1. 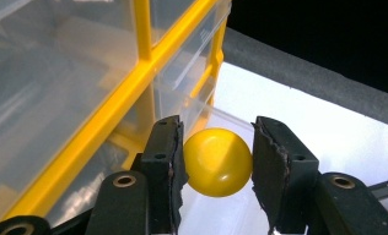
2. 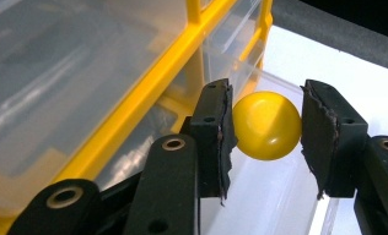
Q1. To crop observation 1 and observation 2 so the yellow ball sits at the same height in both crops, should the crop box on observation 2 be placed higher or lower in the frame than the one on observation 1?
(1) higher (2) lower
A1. 1

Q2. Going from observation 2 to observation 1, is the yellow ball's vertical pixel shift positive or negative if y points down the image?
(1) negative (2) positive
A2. 2

